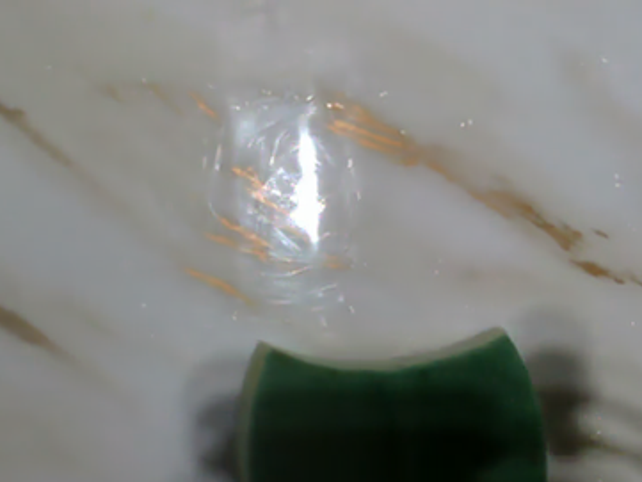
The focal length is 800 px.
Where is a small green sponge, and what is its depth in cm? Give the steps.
Position in the image: (392, 447)
Edges: (239, 456), (543, 438)
Apparent size = sqrt((543 - 239)**2 + (456 - 438)**2) = 305 px
Physical size ~ 10.0 cm
Depth = focal length * physical size / apparent size = 800 * 10.0 / 305 = 26.2 cm
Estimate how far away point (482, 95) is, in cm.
28.8
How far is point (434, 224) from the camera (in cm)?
29.0
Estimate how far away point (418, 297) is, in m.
0.290
